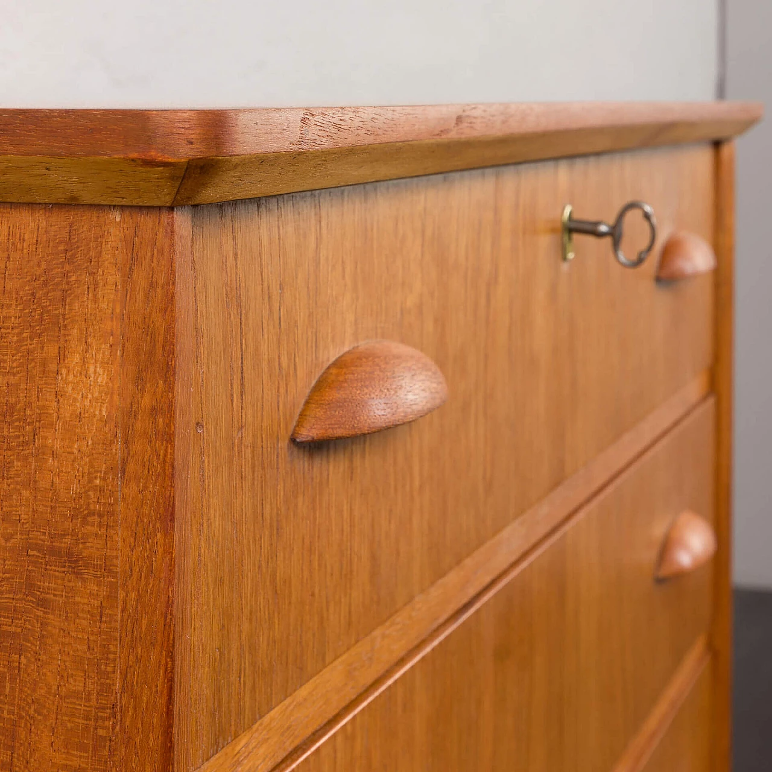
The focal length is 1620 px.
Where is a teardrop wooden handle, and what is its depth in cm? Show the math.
Location: (371, 391)
Edge pixels: (295, 424), (437, 367)
Apparent size = sqrt((437 - 295)**2 + (424 - 367)**2) = 153 px
Real size ~ 6.5 cm
Depth = focal length * real size / apparent size = 1620 * 6.5 / 153 = 68.8 cm
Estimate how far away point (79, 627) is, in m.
0.616
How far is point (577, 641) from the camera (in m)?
1.016
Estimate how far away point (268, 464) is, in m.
0.663
